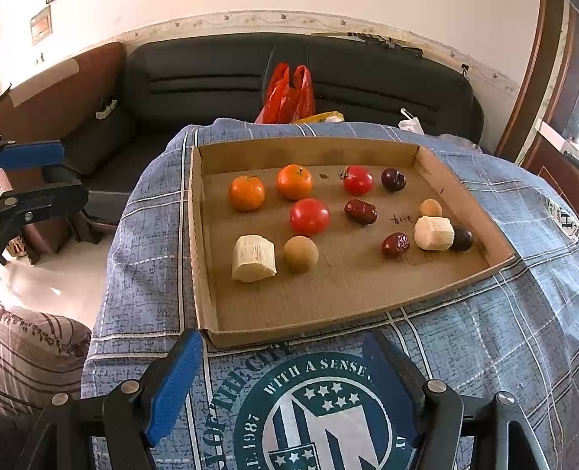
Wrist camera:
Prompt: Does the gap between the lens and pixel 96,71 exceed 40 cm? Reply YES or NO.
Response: YES.

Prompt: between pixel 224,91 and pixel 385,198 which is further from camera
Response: Pixel 224,91.

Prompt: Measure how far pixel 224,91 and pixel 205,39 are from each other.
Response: 32.3 cm.

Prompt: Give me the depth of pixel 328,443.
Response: 12.6 cm.

